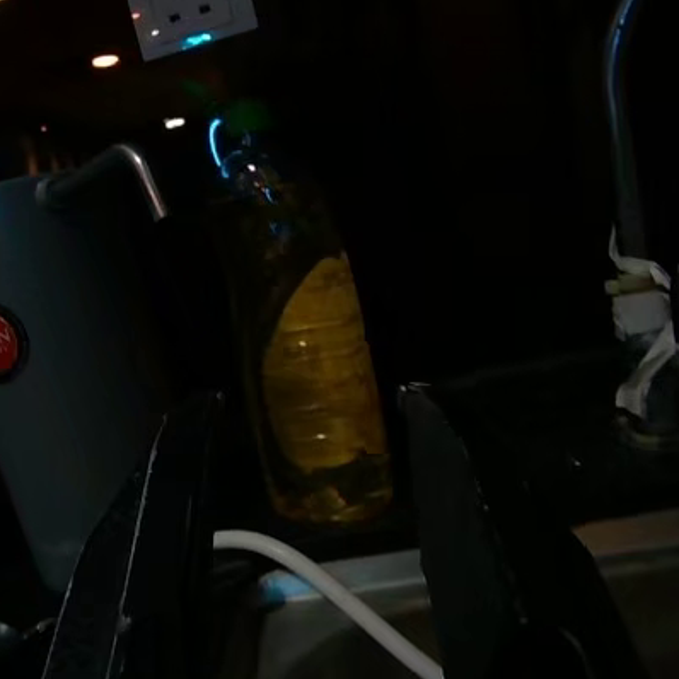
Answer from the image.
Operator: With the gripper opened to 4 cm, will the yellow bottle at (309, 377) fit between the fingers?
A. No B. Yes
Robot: A
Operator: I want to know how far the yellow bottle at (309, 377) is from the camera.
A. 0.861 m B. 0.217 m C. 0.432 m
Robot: C
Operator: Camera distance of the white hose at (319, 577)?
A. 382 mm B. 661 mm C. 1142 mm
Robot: A
